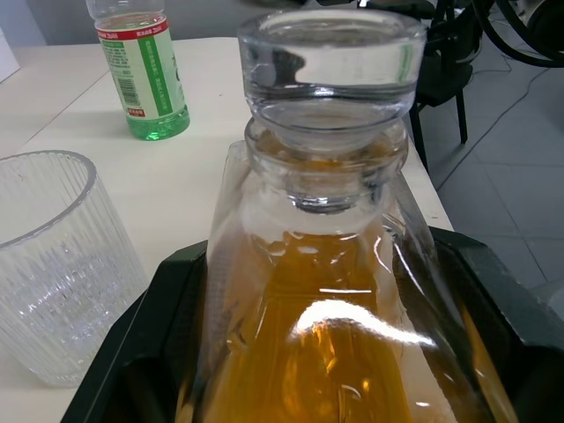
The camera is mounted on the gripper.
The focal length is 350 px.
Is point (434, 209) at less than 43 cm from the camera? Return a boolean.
True

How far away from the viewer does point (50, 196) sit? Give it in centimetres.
Roughly 16.6 cm from the viewpoint.

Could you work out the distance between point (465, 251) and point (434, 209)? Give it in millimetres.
Roughly 168 mm in a straight line.

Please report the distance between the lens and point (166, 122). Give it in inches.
Around 13.9 in.

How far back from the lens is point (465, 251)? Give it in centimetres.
Close to 7.3 cm.

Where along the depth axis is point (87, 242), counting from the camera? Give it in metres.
0.140 m or so.

